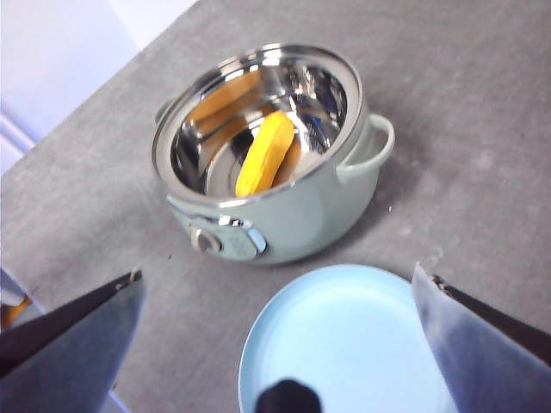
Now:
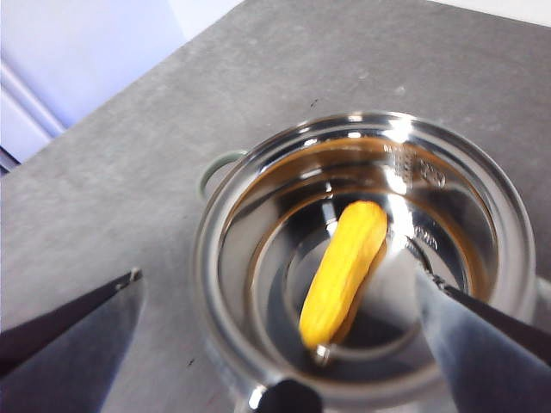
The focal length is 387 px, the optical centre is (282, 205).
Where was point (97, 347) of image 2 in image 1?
on the gripper
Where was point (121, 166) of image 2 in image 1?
[100, 146]
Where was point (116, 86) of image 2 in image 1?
hidden
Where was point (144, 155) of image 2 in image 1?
[117, 134]
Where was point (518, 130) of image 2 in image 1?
[395, 60]
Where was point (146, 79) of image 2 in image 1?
[113, 81]
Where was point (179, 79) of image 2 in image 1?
[140, 76]
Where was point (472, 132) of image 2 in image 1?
[363, 68]
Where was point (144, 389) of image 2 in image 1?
hidden
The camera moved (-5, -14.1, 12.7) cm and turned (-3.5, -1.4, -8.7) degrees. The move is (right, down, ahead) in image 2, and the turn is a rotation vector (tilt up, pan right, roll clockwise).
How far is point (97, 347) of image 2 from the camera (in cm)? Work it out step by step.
Same point in image 1: it moves with the camera, so can't triangulate
Depth ≈ 10.1 cm
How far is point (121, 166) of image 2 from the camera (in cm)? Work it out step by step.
Same point in image 1: (100, 146)
Lens distortion: small
Without the rotation = (100, 146) rotated by (3.5, 1.4, 8.7) degrees = (122, 96)
Parallax in y = 96 − 166 = -70 px
Pixels from centre = 96 − 205 = -109 px
Depth = (focal length × move down − pixels from centre × move ahead) / parallax = (387 × (-14.1) − (-109) × 12.7) / (-70) = (-5456.7 − (-1384.3)) / (-70) = -4072.4 / (-70) = 58.2 cm
